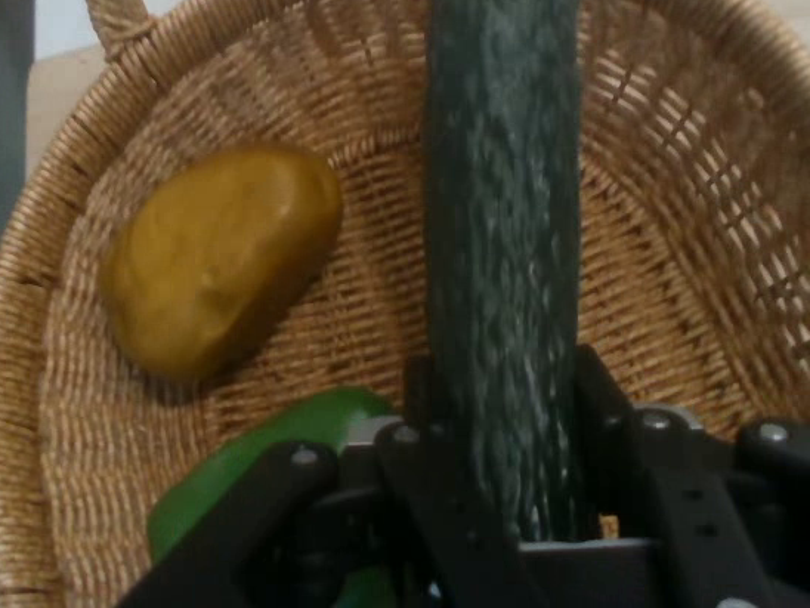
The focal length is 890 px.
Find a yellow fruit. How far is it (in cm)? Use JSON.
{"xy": [226, 244], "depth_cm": 28.9}
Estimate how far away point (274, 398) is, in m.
0.32
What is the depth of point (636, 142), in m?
0.30
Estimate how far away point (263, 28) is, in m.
0.31
